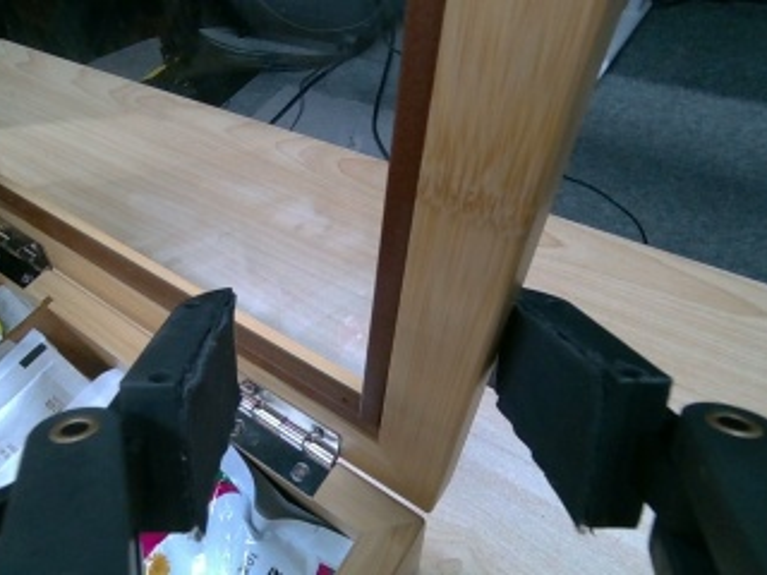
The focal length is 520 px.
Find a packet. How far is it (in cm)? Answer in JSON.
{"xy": [255, 545], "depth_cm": 14.3}
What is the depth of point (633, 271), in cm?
25.2
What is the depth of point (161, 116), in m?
0.382
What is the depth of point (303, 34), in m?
1.505
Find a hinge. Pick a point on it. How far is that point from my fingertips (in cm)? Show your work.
Where the fingertips would meet: at (363, 317), depth ≈ 11.2 cm
Hinge: at (17, 257), depth ≈ 20.6 cm
Forward = object depth − fingertip depth = 20.6 − 11.2 = 9.4 cm
Right of the fingertips ≈ -13.0 cm
Down from the fingertips ≈ -1.8 cm
Total distance = √(forward² + right² + down²) = √(9.4² + (-13.0)² + (-1.8)²) = 16.1 cm
